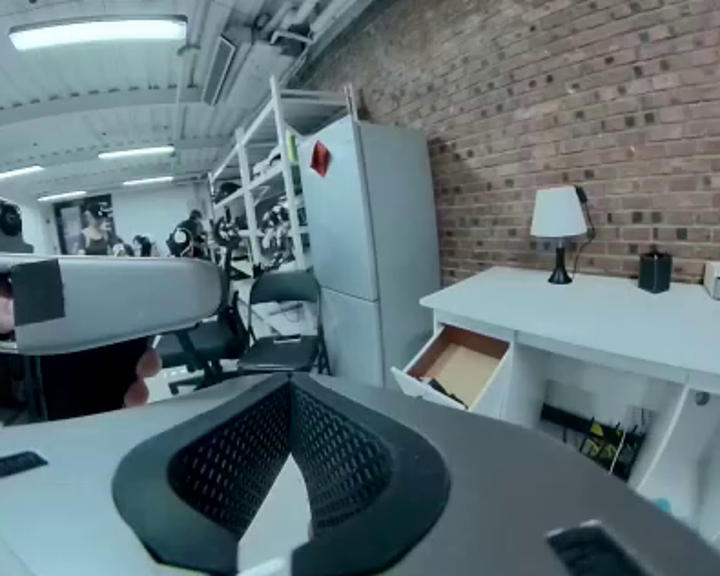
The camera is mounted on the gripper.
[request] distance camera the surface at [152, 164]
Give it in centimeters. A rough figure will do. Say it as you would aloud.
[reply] Three hundred fifty-eight centimetres
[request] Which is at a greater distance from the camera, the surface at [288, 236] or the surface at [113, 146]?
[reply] The surface at [113, 146]
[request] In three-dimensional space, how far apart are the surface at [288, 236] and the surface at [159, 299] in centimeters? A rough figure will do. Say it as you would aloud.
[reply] One hundred sixty-six centimetres
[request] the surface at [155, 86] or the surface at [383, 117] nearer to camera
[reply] The surface at [383, 117]
